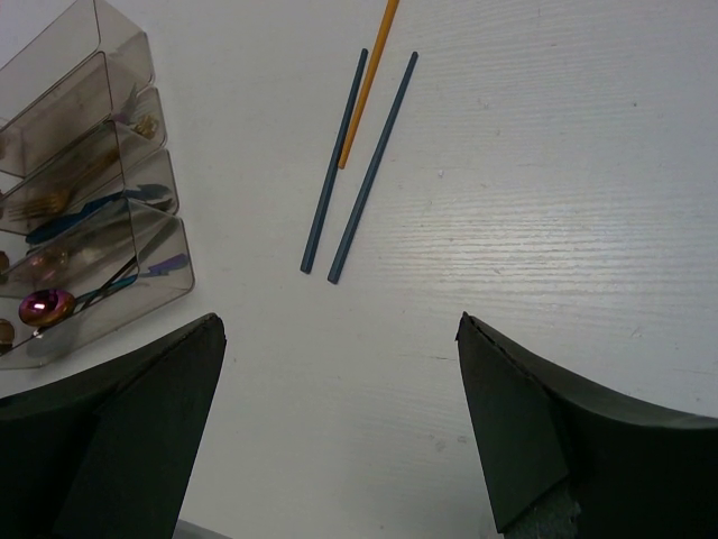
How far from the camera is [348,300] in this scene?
32.8 cm

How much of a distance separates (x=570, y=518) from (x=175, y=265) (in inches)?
14.39

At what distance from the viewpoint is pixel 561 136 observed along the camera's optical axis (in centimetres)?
28.4

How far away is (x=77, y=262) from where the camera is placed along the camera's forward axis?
45.2 cm

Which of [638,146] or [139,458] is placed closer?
[139,458]

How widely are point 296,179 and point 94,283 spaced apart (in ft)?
0.818

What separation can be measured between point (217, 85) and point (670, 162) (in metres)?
0.379

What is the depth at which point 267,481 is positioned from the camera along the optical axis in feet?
1.091

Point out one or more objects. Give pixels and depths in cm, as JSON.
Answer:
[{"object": "purple-red spoon", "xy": [46, 307], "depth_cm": 44.0}]

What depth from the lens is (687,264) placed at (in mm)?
245

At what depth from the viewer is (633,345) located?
9.80 inches

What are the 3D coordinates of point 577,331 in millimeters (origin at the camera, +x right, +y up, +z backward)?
(131, -33, -262)

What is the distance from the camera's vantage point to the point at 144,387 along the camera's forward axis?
0.304ft

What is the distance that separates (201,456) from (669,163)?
1.295ft

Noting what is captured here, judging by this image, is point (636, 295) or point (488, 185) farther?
point (488, 185)

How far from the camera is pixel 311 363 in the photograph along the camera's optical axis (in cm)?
33.2

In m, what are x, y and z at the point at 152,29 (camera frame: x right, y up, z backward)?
(-0.228, 0.270, -0.477)

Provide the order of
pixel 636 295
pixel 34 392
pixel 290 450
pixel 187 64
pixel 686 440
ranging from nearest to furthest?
pixel 686 440
pixel 34 392
pixel 636 295
pixel 290 450
pixel 187 64
